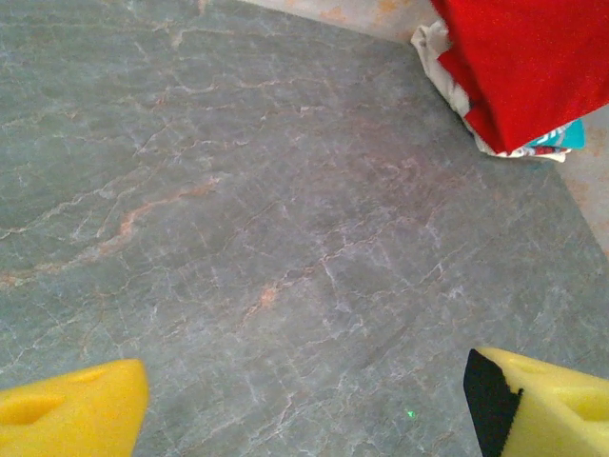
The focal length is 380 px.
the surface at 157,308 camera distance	24.5 cm.
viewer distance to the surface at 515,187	52.2 cm.
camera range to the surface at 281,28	43.6 cm.
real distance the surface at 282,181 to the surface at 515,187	36.8 cm.
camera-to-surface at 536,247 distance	48.2 cm.
